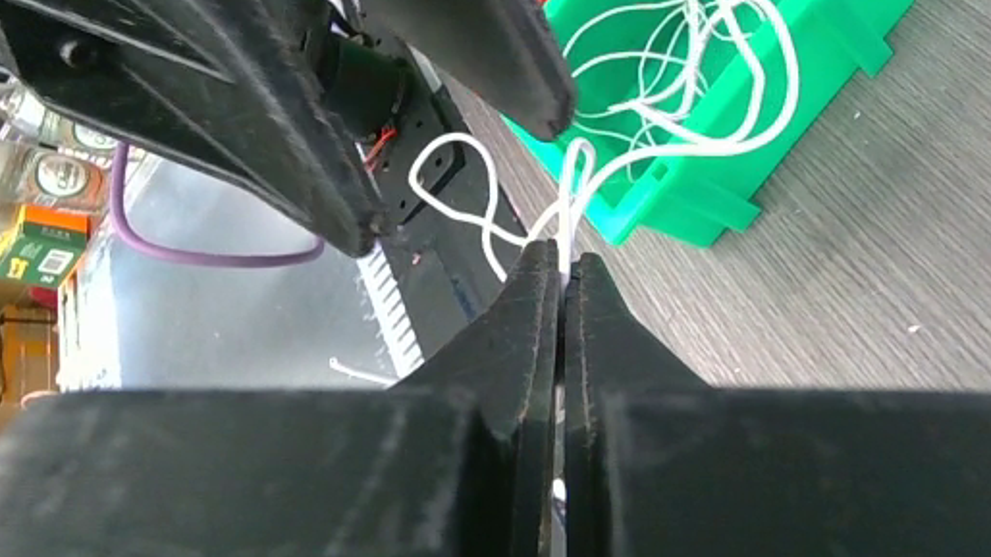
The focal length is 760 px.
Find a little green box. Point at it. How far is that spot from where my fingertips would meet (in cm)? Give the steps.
Where the fingertips would meet: at (563, 262), depth ≈ 14.9 cm
Little green box: at (39, 243), depth ≈ 82.6 cm
Ahead = object depth - fingertip depth = 82.6 - 14.9 = 67.7 cm
Right of the fingertips ≈ -59.2 cm
Down from the fingertips ≈ 6.3 cm
Straight-line distance = √(ahead² + right² + down²) = √(67.7² + (-59.2)² + 6.3²) = 90.2 cm
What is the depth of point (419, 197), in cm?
49.6
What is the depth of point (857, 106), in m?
0.331
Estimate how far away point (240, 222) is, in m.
0.653
